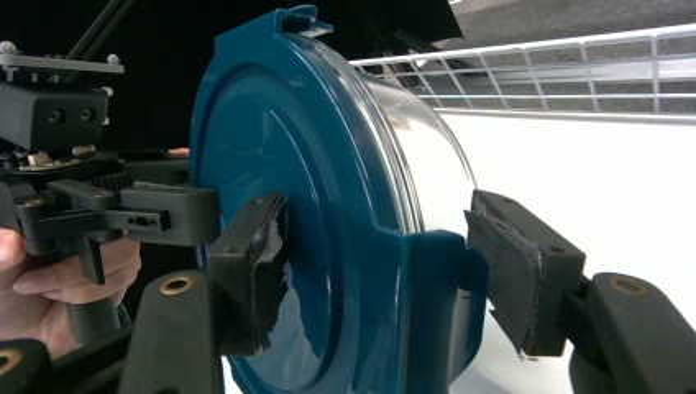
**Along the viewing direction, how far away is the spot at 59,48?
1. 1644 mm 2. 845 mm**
2. 845 mm

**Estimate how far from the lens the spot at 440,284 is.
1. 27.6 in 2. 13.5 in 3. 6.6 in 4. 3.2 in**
4. 3.2 in

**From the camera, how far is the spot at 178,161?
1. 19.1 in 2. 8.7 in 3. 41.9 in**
2. 8.7 in

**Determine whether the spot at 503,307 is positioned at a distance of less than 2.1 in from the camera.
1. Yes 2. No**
2. No

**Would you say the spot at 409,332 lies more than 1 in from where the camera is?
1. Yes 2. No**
1. Yes

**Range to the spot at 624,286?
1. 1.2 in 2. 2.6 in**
2. 2.6 in

